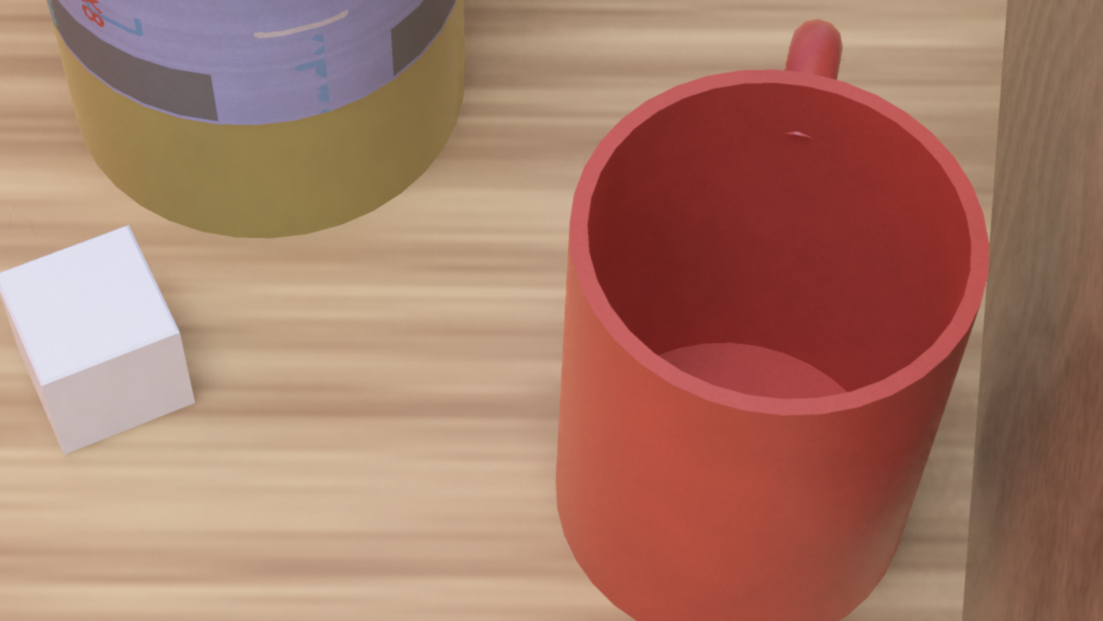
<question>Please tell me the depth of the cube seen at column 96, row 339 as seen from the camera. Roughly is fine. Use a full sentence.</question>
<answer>The picture puts the cube seen at column 96, row 339 at a depth of 43 cm.</answer>
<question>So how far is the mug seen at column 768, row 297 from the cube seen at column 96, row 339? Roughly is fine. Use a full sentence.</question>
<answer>The mug seen at column 768, row 297 and the cube seen at column 96, row 339 are 13 cm apart.</answer>
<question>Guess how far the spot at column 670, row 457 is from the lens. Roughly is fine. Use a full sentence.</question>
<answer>The spot at column 670, row 457 appears at a camera distance of 38 cm.</answer>
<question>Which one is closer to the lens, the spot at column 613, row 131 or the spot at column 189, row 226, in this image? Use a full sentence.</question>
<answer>Weighing the spot at column 613, row 131 against the spot at column 189, row 226 for camera distance, the nearer is the spot at column 613, row 131.</answer>
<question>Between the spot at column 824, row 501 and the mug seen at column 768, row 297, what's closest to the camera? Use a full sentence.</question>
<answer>Between the spot at column 824, row 501 and the mug seen at column 768, row 297, the one that comes first in depth is the spot at column 824, row 501.</answer>
